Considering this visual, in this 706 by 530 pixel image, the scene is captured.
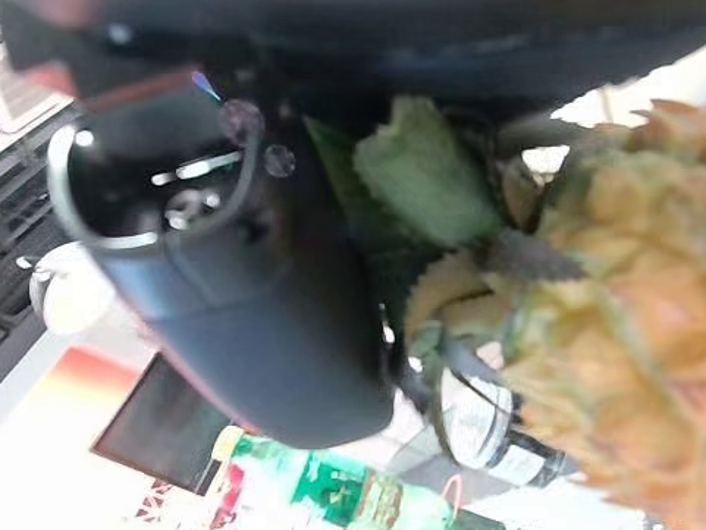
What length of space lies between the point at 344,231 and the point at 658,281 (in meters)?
0.046

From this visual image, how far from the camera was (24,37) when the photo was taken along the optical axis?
0.169 ft

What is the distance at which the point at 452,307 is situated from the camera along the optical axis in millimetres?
76

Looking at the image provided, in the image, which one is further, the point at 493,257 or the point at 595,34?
the point at 493,257

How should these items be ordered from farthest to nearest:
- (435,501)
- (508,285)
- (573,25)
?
(435,501) > (508,285) > (573,25)

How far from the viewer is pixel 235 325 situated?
0.062 meters

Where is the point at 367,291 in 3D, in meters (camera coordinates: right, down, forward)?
(0.002, 0.004, 0.077)

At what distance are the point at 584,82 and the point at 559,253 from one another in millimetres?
25

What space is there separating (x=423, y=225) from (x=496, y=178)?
0.015 m

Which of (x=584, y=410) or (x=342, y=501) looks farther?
(x=342, y=501)

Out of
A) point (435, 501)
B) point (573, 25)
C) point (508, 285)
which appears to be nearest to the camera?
point (573, 25)

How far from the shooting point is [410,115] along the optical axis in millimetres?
63

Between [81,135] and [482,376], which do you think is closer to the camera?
[81,135]

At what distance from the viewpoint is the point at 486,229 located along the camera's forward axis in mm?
73

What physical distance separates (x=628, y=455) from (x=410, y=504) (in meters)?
0.373

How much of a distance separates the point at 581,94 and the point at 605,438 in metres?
0.053

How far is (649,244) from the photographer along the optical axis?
6.1 centimetres

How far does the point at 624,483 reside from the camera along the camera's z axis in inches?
2.83

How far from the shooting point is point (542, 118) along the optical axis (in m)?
0.069

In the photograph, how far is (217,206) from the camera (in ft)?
0.174

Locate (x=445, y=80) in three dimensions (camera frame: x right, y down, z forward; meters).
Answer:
(0.012, -0.025, 0.058)

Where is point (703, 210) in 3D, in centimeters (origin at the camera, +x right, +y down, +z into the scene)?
(4.9, -0.8, 5.9)
